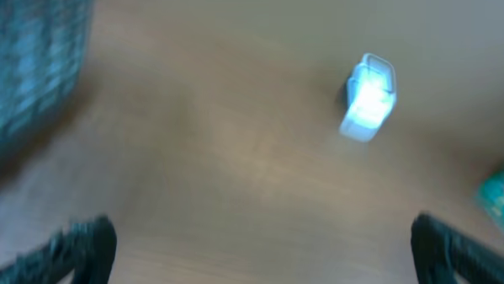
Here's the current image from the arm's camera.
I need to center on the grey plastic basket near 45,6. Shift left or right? left
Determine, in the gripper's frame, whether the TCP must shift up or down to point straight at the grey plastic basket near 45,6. up
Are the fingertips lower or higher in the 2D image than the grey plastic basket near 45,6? lower
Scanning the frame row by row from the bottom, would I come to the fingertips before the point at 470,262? no
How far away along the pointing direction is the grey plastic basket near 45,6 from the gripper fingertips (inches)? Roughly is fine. 7
